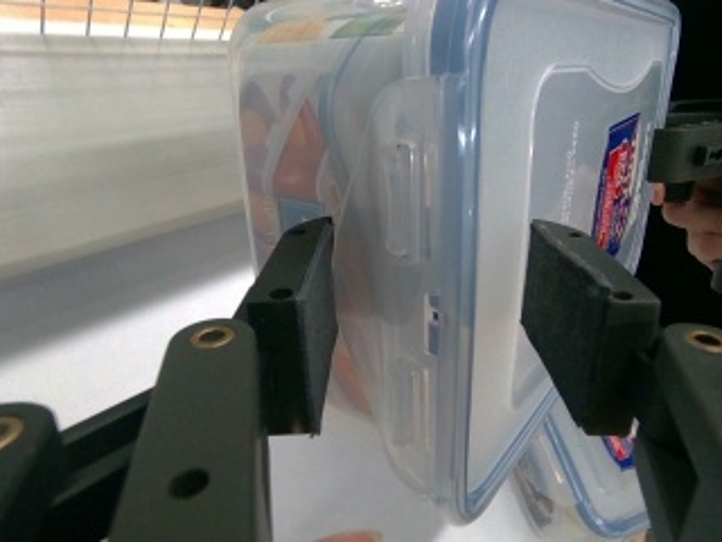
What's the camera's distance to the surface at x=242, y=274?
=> roughly 294 mm
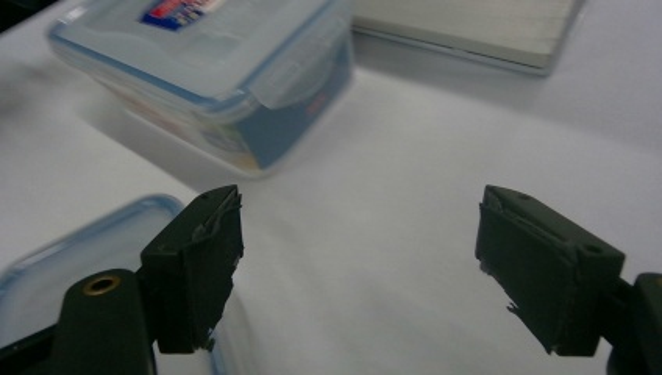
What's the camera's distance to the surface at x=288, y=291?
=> roughly 170 mm
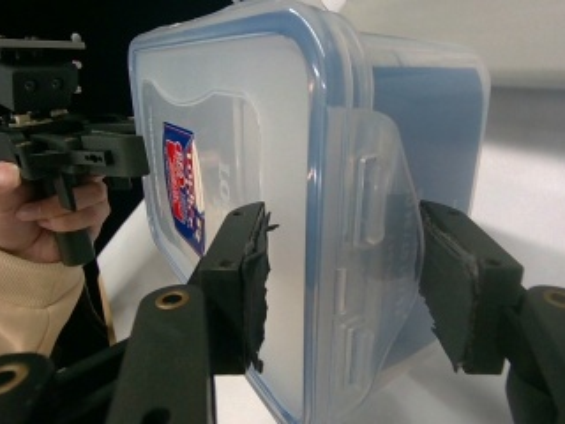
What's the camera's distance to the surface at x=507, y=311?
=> roughly 70 mm
